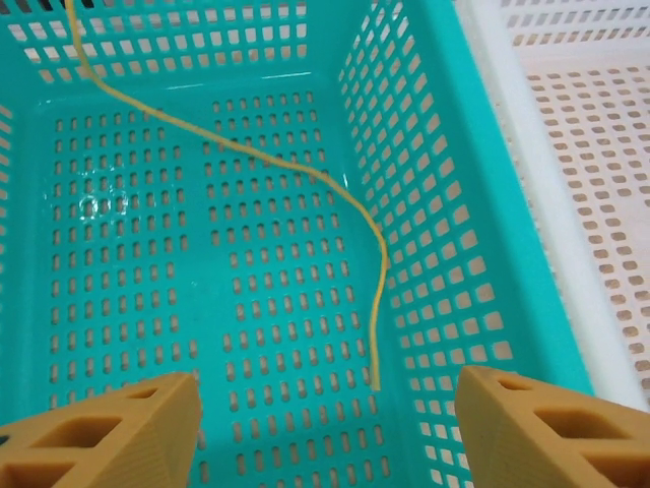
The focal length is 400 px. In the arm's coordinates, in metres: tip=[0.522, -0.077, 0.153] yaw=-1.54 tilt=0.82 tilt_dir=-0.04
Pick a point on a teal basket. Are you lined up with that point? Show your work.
Teal basket: at (160, 253)
Spot straight below the gripper: (306, 388)
Error right in the picture ≈ -0.086 m
Error up in the picture ≈ 0.073 m
Picture right, in the arm's axes = (cos(yaw), sin(yaw)) = (cos(-1.54), sin(-1.54)) = (0.031, -1.000)
Picture up, in the arm's axes = (-sin(yaw), cos(yaw)) = (1.000, 0.031)
Move = error right · picture right + error up · picture up = -0.086 · (0.031, -1.000) + 0.073 · (1.000, 0.031) = (0.070, 0.088) m
Goal = tip + move = (0.522, -0.077) + (0.070, 0.088) = (0.592, 0.011) m
Length of the move = √(0.070² + 0.088²) = 0.112 m
Lined up (within 0.02 m)? 0.112 ≥ 0.02, so no
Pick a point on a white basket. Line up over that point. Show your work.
White basket: at (581, 51)
Spot straight below the gripper: (306, 388)
Error right in the picture ≈ 0.194 m
Error up in the picture ≈ 0.228 m
Picture right, in the arm's axes = (cos(yaw), sin(yaw)) = (cos(-1.54), sin(-1.54)) = (0.031, -1.000)
Picture up, in the arm's axes = (-sin(yaw), cos(yaw)) = (1.000, 0.031)
Move = error right · picture right + error up · picture up = 0.194 · (0.031, -1.000) + 0.228 · (1.000, 0.031) = (0.234, -0.187) m
Goal = tip + move = (0.522, -0.077) + (0.234, -0.187) = (0.756, -0.264) m
Length of the move = √(0.234² + (-0.187)²) = 0.300 m
Lined up already (within 0.02 m)? 0.300 ≥ 0.02, so no
